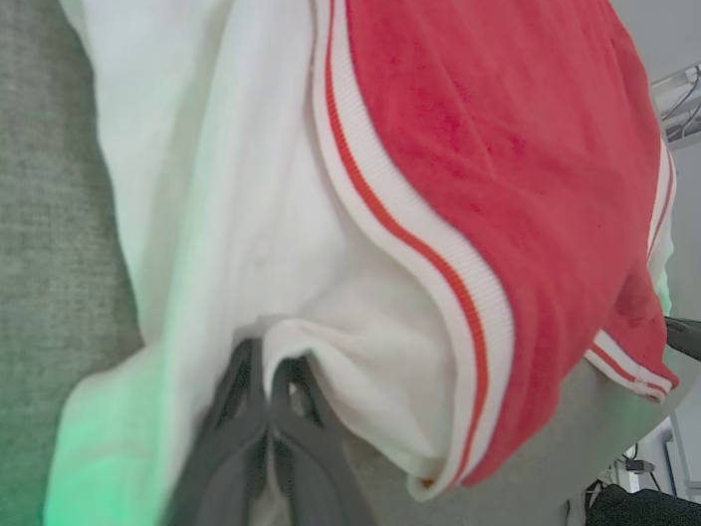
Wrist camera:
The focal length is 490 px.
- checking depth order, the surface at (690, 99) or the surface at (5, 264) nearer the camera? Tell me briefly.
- the surface at (5, 264)
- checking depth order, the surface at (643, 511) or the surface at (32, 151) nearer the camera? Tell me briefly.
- the surface at (32, 151)
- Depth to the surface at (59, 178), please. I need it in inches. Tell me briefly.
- Roughly 3.0 inches.
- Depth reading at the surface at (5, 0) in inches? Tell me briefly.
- 3.0 inches from the camera.
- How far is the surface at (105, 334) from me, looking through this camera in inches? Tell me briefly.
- The depth is 3.2 inches.
